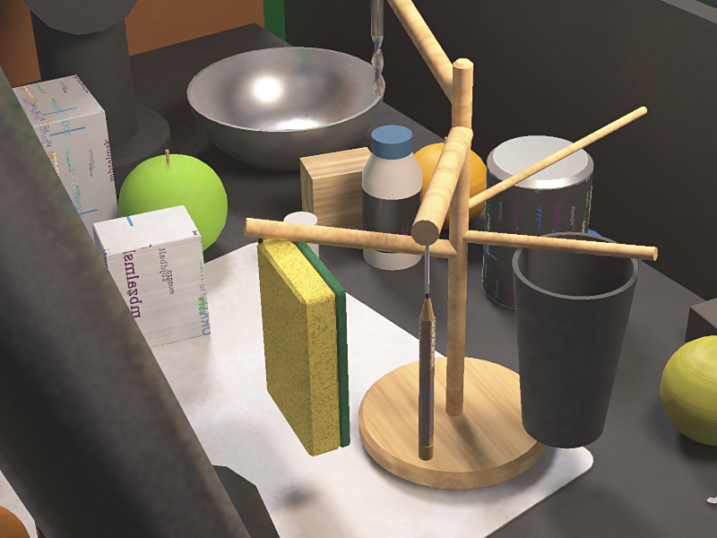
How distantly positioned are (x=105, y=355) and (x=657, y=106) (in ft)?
2.21

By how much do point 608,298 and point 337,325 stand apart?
14.7 cm

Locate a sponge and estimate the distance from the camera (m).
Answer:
(305, 343), 0.729 m

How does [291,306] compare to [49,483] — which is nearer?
[49,483]

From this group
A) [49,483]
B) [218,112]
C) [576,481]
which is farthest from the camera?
[218,112]

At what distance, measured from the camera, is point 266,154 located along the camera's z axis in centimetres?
110.3

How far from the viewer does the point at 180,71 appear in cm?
133.4

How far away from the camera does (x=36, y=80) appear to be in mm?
1321

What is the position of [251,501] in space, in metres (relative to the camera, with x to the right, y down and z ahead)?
(-0.046, 0.101, 0.582)

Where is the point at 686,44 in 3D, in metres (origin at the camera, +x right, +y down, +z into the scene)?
(0.239, -0.164, 0.980)

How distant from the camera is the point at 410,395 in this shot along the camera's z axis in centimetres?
86.5

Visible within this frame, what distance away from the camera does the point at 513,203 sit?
91.9 centimetres

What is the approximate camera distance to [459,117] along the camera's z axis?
73.4cm

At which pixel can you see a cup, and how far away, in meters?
[569,338], 0.733 meters

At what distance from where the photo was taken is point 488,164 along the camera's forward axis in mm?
935

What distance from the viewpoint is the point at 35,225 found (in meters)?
0.42

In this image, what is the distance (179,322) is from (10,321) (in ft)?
1.69

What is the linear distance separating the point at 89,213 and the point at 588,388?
43.0cm

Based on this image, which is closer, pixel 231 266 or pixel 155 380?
pixel 155 380
